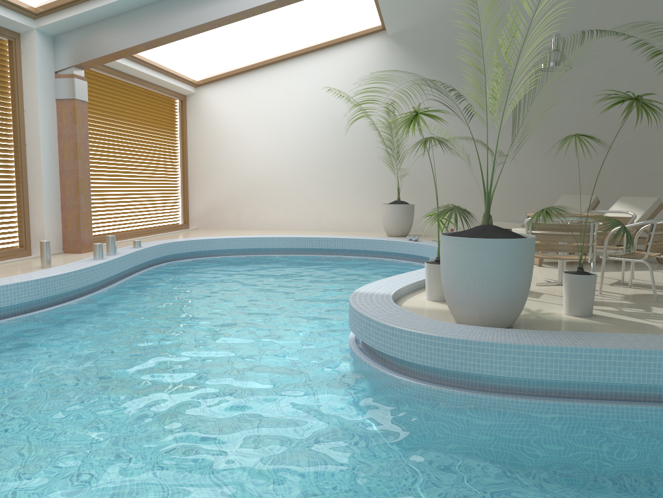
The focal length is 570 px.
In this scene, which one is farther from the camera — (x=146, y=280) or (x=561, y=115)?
(x=561, y=115)

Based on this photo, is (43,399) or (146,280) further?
(146,280)

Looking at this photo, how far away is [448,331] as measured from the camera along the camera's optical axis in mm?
3605

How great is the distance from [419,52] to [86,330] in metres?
9.40

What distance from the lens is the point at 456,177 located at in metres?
12.1

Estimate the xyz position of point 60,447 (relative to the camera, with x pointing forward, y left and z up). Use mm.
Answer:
(2737, 1292, -943)

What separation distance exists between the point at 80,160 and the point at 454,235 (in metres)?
6.21

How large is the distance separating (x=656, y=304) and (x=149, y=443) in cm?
423

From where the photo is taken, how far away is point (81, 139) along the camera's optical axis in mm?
8264

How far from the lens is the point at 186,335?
4.79 meters

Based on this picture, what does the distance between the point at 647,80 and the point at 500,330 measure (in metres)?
10.0

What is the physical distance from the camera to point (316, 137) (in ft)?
41.2

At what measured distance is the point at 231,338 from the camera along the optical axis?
15.5 ft

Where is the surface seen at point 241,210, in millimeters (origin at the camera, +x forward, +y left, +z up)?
(13016, 2033, 873)

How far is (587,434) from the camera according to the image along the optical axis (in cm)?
291

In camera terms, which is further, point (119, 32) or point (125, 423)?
point (119, 32)

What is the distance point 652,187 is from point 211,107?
9446 mm

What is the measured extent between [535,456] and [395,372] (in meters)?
1.28

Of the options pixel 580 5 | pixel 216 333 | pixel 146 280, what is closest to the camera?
pixel 216 333

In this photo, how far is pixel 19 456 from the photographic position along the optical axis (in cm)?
264

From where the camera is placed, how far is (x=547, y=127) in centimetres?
1173

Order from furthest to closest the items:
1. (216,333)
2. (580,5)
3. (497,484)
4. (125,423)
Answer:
(580,5) > (216,333) > (125,423) > (497,484)

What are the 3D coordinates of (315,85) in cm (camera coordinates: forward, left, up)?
(1244, 34, 353)
